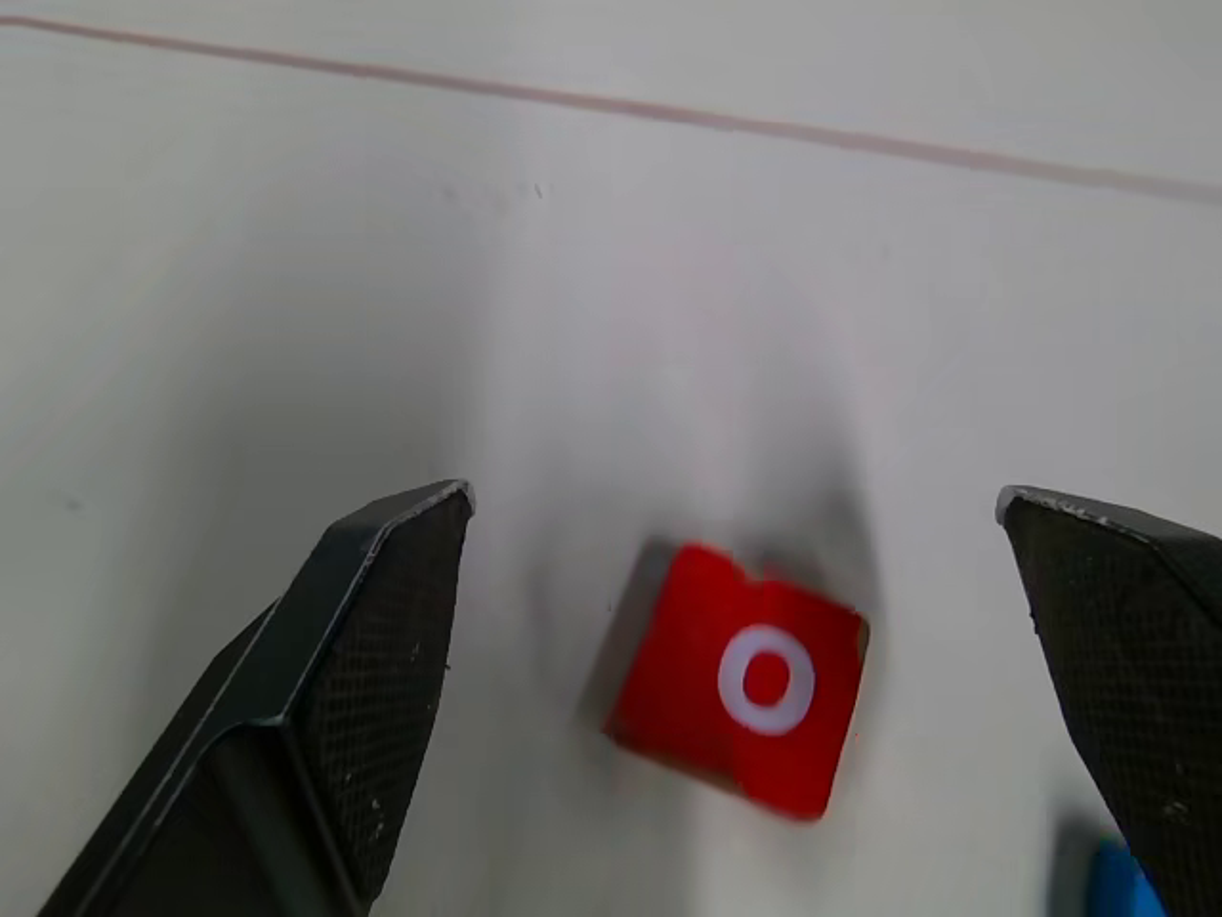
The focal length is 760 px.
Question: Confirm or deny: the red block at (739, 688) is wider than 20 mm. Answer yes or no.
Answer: yes

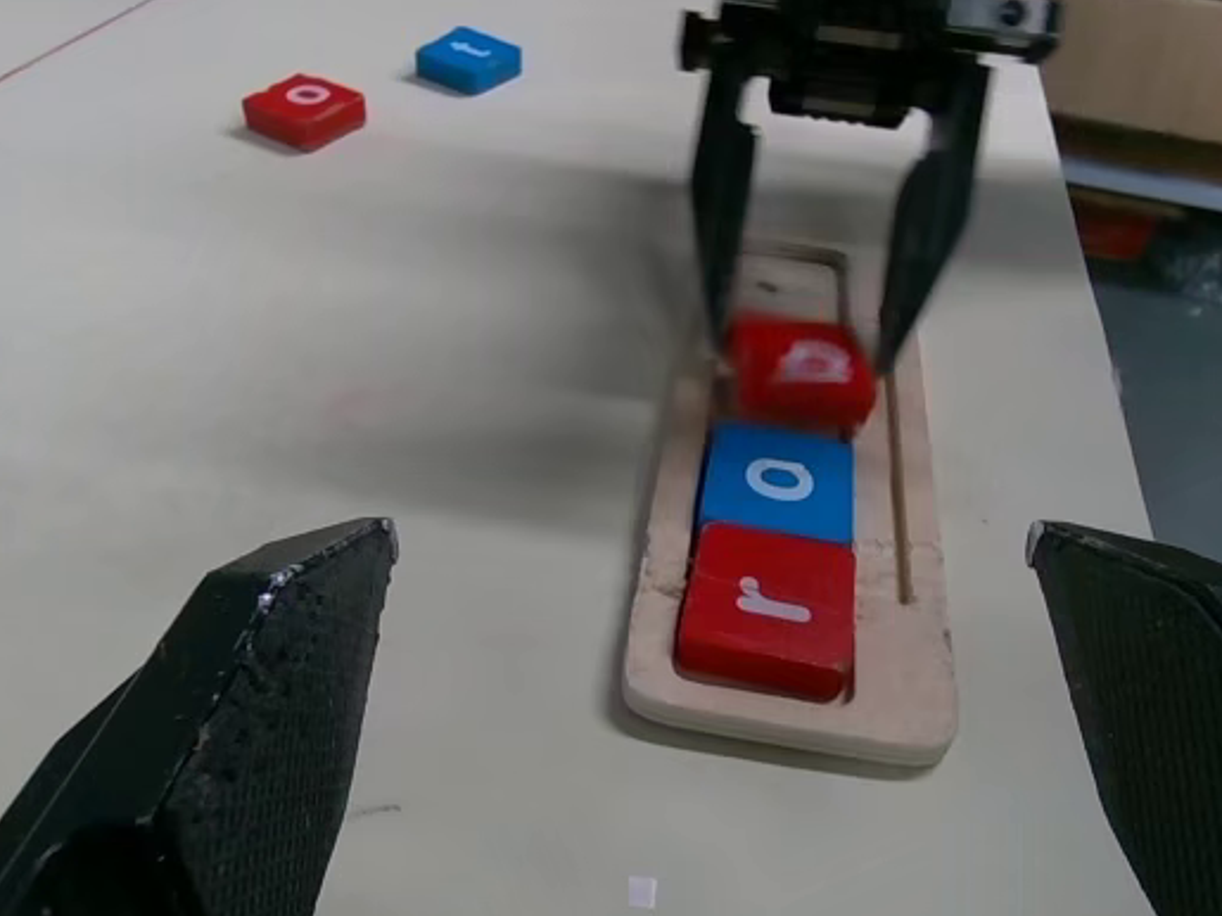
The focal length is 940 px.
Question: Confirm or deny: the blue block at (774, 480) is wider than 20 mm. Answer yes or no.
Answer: yes

